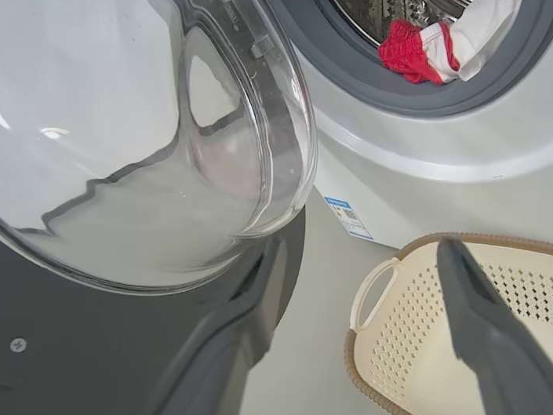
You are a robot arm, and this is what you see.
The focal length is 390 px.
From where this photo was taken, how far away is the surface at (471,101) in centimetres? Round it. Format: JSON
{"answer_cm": 35}
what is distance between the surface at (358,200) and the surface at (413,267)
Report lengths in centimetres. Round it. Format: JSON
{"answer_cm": 17}
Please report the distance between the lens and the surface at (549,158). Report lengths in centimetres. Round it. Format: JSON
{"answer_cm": 31}
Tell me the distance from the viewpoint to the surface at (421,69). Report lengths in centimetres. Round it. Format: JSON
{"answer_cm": 41}
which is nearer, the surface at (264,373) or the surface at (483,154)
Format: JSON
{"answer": "surface at (483,154)"}
